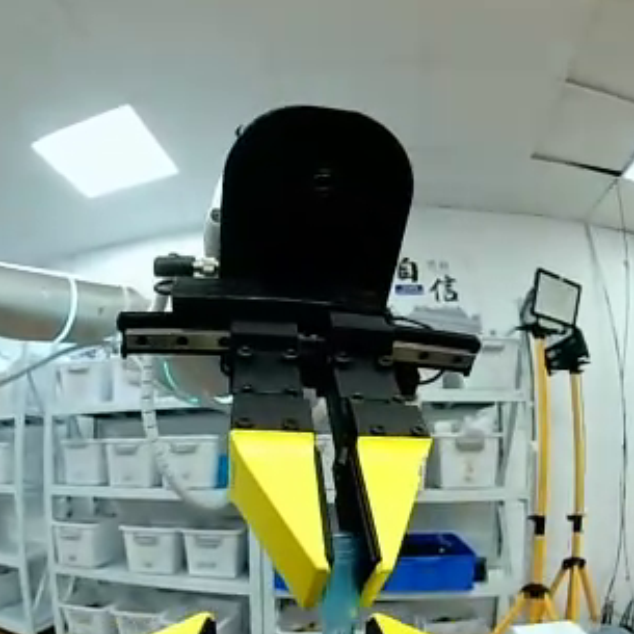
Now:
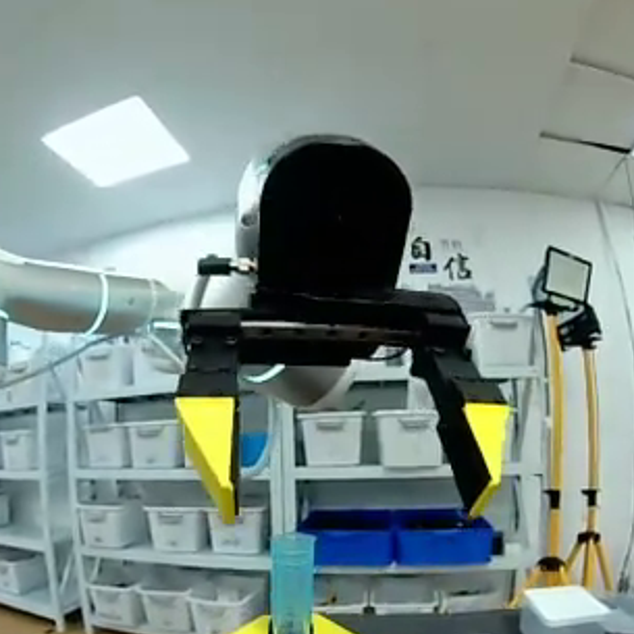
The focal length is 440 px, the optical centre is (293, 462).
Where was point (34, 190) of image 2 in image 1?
[21, 197]
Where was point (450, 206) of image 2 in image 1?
[438, 227]
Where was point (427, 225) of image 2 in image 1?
[414, 245]
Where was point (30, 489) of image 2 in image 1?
[5, 503]
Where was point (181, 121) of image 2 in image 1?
[171, 132]
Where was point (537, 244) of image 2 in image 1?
[526, 266]
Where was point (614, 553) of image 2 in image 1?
[598, 579]
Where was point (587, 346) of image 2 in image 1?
[574, 369]
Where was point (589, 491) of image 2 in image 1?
[574, 516]
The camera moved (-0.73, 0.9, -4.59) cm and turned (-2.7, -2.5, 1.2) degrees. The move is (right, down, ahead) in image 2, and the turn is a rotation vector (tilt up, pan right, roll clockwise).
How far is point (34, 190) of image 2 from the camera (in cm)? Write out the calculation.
Match in image 1: (21, 197)
Lens distortion: too large to triangulate
Depth by eye ≈ 194.6 cm
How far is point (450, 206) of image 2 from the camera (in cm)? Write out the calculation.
Match in image 1: (438, 227)
Lens distortion: too large to triangulate
Depth by eye ≈ 221.0 cm
